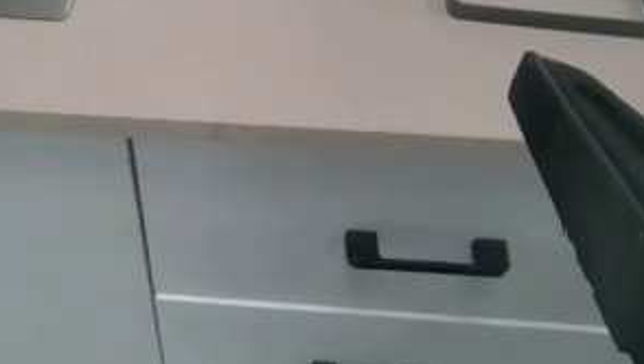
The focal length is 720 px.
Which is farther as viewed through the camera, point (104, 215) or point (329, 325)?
point (329, 325)

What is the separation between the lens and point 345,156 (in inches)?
15.11

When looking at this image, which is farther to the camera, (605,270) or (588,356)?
(588,356)

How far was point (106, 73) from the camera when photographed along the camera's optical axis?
35.9cm

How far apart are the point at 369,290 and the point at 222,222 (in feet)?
0.451

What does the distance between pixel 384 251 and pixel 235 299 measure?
129 millimetres

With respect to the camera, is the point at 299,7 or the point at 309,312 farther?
the point at 309,312

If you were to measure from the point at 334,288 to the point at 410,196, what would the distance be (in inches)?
5.16

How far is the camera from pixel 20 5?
37.4cm

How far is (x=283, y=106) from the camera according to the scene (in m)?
0.364

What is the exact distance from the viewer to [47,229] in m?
0.445

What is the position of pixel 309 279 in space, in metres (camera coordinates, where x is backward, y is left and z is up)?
(-0.514, 0.011, -0.068)

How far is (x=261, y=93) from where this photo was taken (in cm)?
36.6

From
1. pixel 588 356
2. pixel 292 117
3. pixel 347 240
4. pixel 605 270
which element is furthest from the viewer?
pixel 588 356

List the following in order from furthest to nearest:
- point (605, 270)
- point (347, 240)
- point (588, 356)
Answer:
point (588, 356) > point (347, 240) > point (605, 270)

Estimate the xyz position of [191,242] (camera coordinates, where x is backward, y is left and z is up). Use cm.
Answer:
(-46.3, 8.6, -3.9)

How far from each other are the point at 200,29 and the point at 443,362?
0.375 meters

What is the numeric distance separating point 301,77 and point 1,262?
0.879 feet

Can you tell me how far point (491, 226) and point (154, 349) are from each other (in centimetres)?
32.4

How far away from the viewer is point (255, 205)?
0.423m

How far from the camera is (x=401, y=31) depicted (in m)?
0.403

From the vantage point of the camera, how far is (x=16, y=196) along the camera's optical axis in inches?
16.16

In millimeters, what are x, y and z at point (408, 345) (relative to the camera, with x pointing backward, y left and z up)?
(-603, -65, -129)
